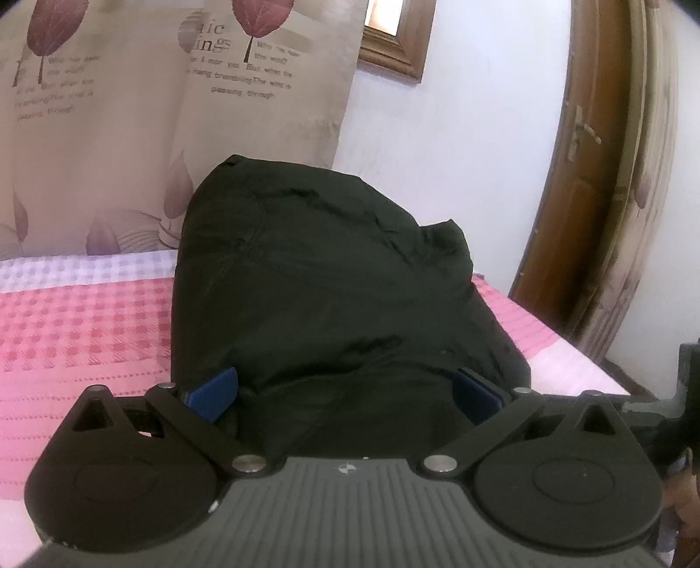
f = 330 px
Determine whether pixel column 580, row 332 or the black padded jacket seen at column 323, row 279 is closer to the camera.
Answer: The black padded jacket seen at column 323, row 279.
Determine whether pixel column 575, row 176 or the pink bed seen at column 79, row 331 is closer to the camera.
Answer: The pink bed seen at column 79, row 331.
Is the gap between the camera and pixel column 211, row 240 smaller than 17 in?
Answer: Yep.
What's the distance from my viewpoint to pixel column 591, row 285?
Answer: 86.6 cm.
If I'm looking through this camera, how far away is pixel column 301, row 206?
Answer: 26.3 cm.
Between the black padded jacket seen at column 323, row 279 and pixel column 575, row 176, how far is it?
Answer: 82.7 cm.
